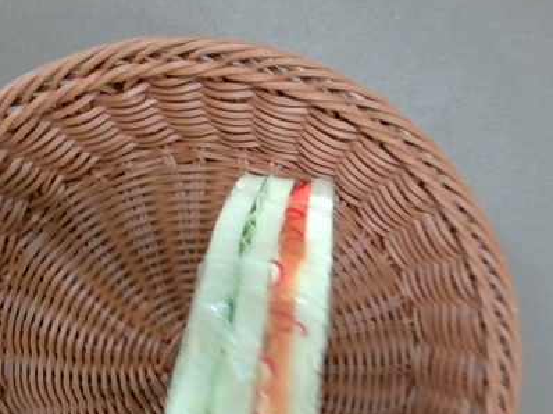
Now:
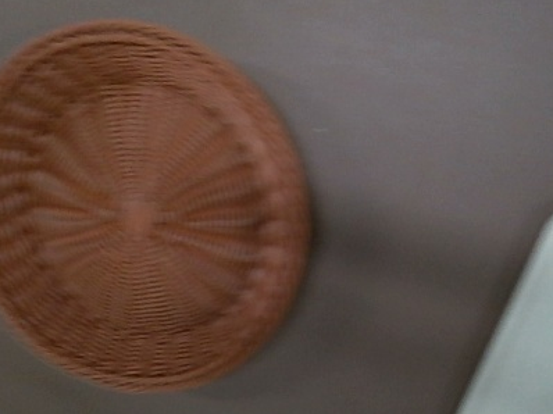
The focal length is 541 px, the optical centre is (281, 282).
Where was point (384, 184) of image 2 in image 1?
out of view
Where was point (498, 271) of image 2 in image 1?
out of view
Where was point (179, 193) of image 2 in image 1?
hidden
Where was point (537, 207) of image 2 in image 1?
out of view
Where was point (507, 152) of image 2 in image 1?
out of view
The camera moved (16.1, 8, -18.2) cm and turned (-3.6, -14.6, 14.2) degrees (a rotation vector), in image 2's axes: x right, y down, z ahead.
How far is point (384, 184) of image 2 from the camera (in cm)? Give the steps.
Same point in image 1: out of view, so can't triangulate
Depth ≈ 43.3 cm
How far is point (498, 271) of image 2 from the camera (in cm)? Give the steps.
Same point in image 1: out of view, so can't triangulate
Depth ≈ 43.6 cm
